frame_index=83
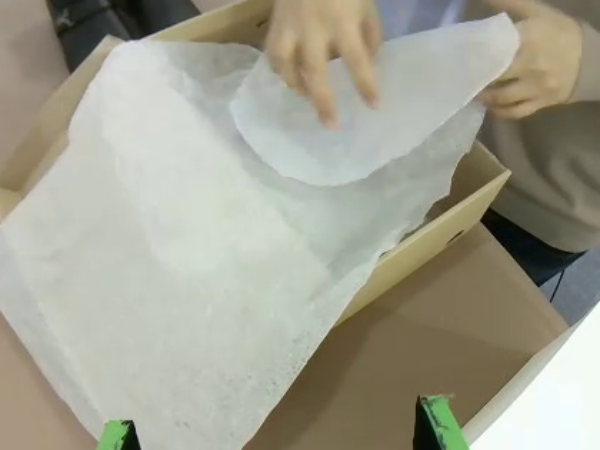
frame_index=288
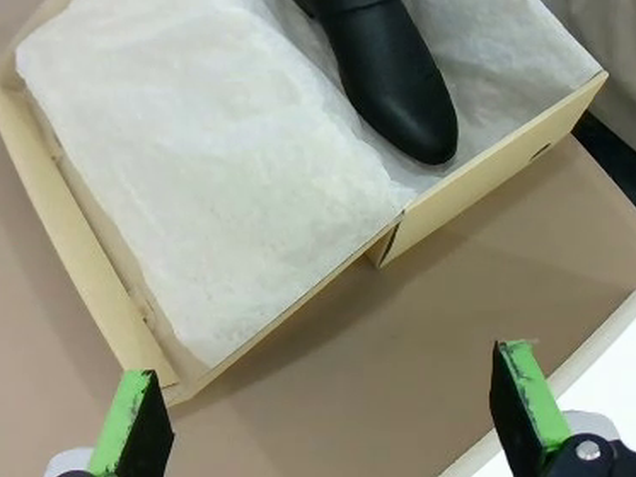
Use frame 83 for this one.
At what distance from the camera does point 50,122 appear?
49.0 cm

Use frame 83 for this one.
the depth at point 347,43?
36.7 cm

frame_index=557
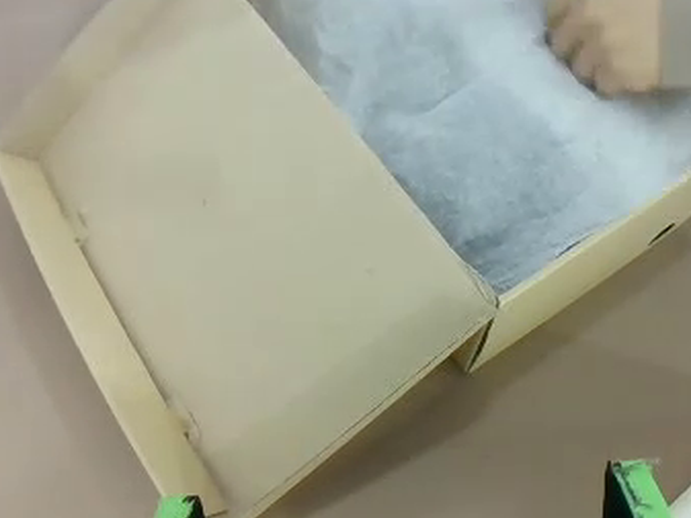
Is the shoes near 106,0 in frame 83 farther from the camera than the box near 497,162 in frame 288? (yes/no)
yes

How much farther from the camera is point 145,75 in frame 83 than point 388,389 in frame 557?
6.1 cm

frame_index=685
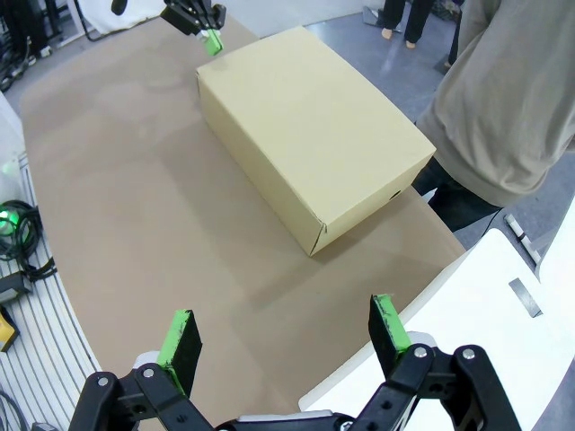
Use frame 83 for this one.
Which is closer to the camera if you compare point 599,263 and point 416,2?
point 599,263

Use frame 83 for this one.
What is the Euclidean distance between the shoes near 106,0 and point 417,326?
53.0 cm

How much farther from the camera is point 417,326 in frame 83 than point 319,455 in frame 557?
9.3 cm

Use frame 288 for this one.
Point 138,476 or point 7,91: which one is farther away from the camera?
point 7,91

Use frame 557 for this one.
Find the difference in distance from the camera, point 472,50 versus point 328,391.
6.5 cm

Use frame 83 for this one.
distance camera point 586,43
36.3 cm

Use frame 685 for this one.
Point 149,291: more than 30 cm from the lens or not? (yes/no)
yes

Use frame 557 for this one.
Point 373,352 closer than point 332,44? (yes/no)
yes

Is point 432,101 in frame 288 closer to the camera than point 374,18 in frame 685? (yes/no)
yes

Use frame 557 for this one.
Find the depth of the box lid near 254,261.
43.9 cm

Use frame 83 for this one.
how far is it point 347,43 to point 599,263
150.6 cm

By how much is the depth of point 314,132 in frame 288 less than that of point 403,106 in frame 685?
152.1 cm

